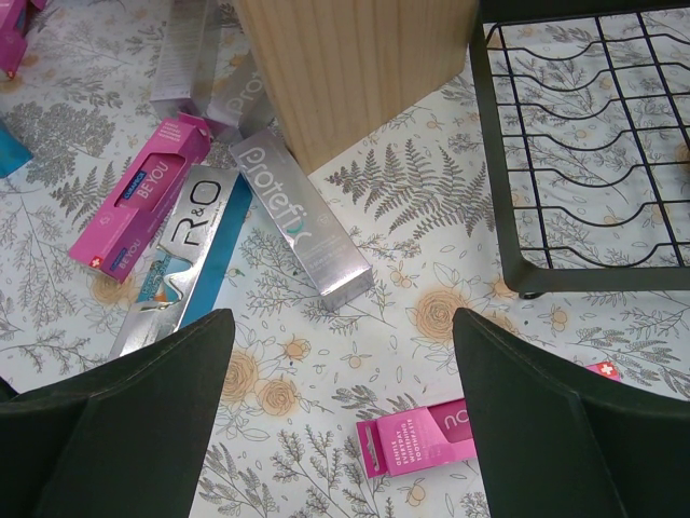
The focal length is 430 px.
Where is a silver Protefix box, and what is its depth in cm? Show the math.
Pixel: (336, 267)
Edge pixels: (281, 230), (324, 202)
Span in the image = √((324 - 281)² + (230 - 202)²) = 51 px
Real span ≈ 4.1 cm
Distance from the camera = focal length × real span / span in the image = 430 × 4.1 / 51 = 34.6 cm
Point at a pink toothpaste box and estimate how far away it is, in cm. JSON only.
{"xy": [127, 220], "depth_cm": 36.4}
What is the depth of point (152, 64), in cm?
48.7
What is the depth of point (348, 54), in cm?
31.7
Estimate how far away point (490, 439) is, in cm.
11.1
